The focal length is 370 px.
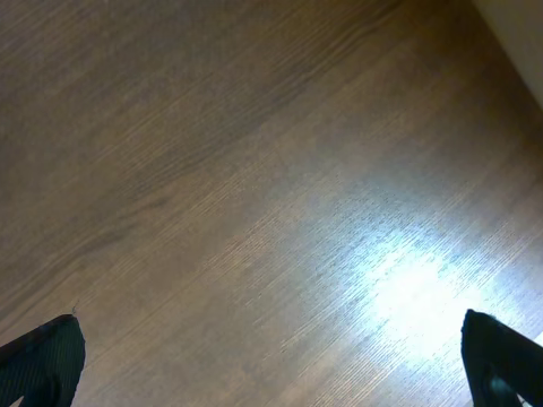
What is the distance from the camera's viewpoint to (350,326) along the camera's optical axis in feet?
1.242

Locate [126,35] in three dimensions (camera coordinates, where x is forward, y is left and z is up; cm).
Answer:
(32.8, 13.3, 15.4)

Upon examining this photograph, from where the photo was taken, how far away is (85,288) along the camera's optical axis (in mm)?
328

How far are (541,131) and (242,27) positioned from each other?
345 mm

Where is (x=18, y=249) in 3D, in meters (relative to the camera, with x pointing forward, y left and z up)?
(0.316, 0.225, -0.041)

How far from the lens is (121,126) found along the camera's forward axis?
1.081ft

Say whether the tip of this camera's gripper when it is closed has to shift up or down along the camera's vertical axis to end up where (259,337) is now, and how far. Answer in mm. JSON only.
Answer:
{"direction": "down", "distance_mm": 97}

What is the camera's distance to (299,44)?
36.0 cm

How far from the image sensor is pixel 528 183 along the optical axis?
1.358ft

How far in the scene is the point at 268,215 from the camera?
1.177ft

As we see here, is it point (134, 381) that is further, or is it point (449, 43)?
point (449, 43)

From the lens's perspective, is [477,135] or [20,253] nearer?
[20,253]

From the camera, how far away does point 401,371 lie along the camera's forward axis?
1.284ft

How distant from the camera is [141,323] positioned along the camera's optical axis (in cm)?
33.9

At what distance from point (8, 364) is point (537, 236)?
1.620ft

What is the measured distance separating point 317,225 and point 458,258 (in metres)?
0.163

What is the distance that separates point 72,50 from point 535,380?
1.241 feet

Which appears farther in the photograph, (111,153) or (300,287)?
(300,287)

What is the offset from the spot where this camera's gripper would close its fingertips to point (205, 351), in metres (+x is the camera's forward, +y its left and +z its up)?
(0.256, 0.060, -0.108)

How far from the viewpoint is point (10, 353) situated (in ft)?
0.228

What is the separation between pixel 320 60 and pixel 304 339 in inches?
10.98

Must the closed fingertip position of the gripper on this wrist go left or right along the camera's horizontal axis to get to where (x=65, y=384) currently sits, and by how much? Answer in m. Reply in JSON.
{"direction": "left", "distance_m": 0.045}

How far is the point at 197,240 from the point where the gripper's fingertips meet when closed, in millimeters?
260

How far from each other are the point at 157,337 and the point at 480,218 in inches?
14.01

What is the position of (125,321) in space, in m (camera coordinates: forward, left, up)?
(0.336, 0.136, -0.110)
